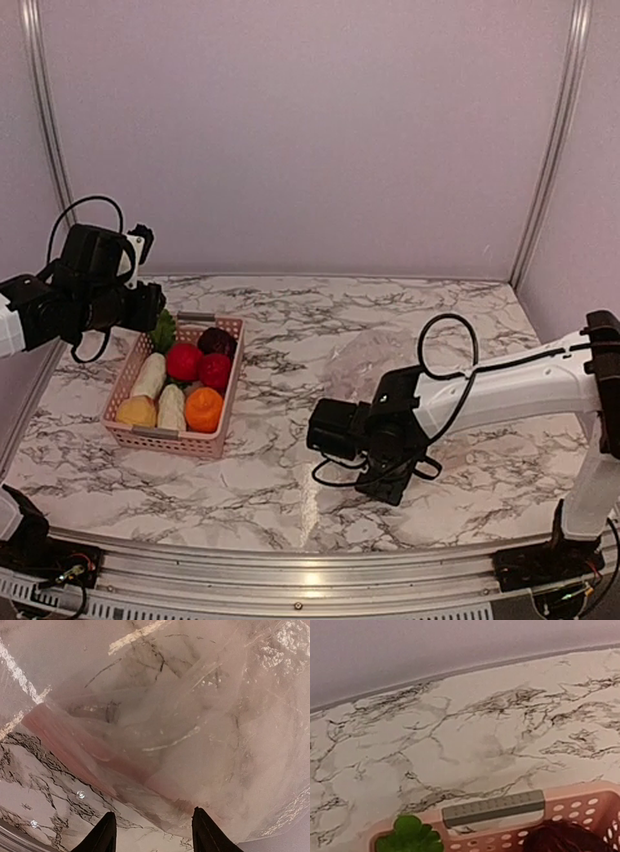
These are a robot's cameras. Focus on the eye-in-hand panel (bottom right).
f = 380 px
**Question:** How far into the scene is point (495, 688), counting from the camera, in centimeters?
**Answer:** 48.9

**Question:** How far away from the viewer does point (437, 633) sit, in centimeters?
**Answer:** 49.4

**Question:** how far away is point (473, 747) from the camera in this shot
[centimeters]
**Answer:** 42.8

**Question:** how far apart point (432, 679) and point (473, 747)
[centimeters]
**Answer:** 15.2

